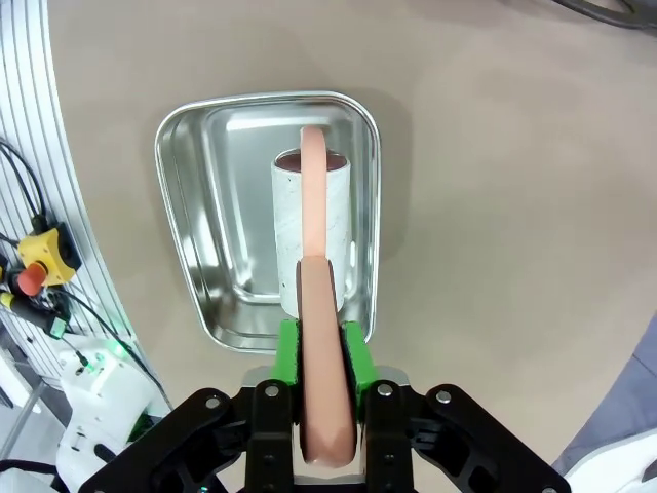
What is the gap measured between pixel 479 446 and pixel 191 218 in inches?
8.59

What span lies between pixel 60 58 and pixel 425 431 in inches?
13.10

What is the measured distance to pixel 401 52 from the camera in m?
0.210

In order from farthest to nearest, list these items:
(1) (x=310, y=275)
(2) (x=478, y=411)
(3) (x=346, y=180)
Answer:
(3) (x=346, y=180) > (1) (x=310, y=275) > (2) (x=478, y=411)

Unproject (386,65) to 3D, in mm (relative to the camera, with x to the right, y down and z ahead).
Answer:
(36, -120, 215)

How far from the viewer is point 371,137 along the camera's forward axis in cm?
18.5

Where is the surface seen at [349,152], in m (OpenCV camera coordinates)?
(0.013, -0.067, 0.244)

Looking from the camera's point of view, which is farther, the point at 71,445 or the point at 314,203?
the point at 71,445

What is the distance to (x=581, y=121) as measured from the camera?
22.1 centimetres

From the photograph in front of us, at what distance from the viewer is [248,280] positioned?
305 millimetres

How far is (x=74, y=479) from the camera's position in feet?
1.359

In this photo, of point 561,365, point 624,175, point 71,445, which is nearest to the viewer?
point 624,175

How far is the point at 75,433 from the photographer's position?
454 millimetres

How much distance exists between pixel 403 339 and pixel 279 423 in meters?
0.262

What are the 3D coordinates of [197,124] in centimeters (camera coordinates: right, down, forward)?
(-8.8, -8.5, 22.6)

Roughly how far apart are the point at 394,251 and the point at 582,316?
22.2cm

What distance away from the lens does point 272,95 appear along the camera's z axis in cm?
17.5

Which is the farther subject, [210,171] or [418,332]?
[418,332]

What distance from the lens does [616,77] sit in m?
0.198

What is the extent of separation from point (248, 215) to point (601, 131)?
283 millimetres

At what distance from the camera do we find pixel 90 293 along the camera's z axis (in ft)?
1.716

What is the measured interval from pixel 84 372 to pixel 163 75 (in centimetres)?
59.0
